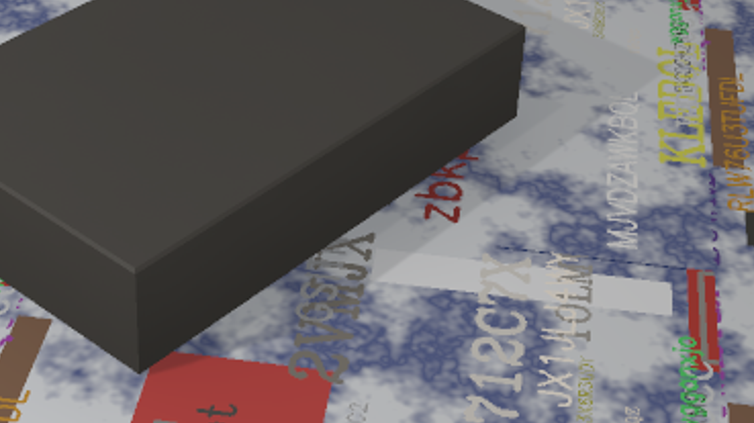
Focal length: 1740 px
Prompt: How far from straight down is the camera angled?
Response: about 53°

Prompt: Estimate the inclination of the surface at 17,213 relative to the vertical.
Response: about 1°

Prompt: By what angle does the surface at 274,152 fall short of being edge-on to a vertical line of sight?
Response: about 90°

